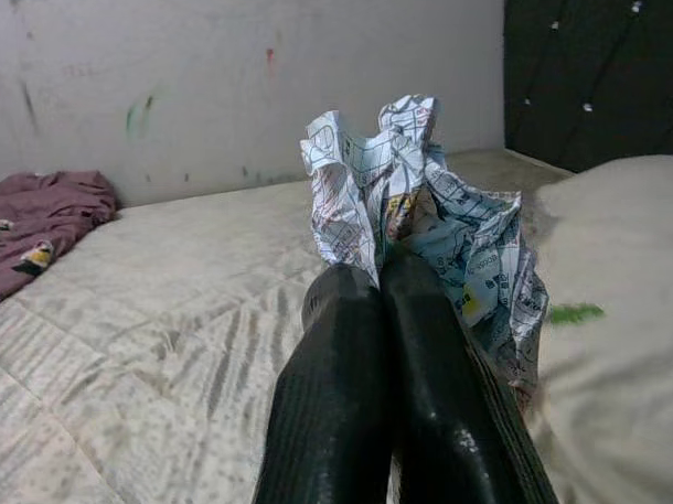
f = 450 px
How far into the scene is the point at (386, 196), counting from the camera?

10.6 centimeters.

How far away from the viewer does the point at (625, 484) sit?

28.3 centimeters.

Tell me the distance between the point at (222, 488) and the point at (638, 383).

34.5 centimeters.

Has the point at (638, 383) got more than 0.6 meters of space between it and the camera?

No.

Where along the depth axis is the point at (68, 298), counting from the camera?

84.3 centimeters.

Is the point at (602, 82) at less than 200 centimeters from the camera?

Yes.

